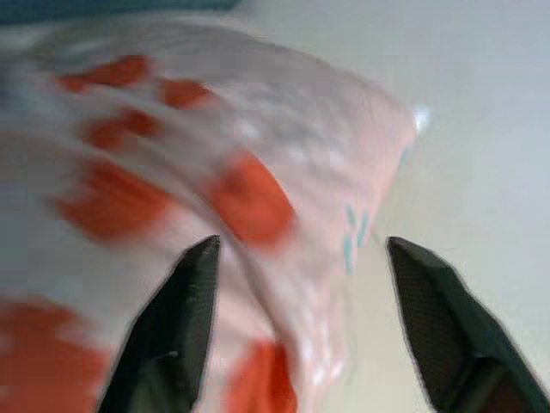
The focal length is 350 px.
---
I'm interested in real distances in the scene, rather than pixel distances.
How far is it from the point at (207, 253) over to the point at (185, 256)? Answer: about 0.6 cm
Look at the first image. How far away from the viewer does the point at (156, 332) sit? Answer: about 7.2 cm
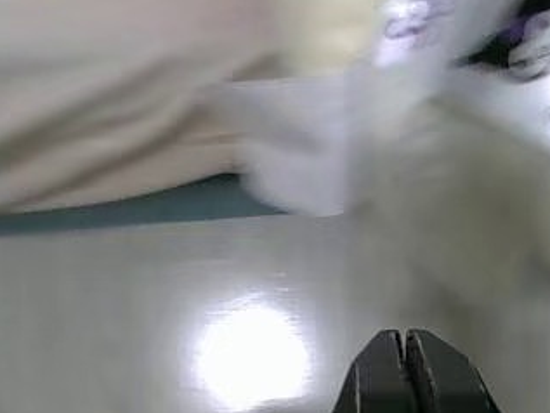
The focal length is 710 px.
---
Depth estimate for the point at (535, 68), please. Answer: about 21.2 cm
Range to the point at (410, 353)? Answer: about 9.9 cm
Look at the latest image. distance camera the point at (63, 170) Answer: about 39.1 cm
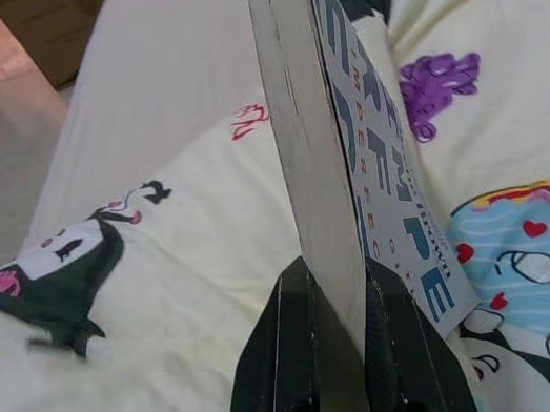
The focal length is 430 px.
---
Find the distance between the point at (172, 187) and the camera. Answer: about 28.6 cm
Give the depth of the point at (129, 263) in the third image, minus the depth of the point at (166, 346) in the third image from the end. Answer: 16.7 cm
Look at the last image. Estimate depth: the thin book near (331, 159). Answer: about 9.7 cm
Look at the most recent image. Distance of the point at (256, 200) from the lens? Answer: about 26.2 cm
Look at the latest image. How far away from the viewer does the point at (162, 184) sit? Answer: about 29.2 cm
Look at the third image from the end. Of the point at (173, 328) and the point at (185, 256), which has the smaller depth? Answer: the point at (173, 328)
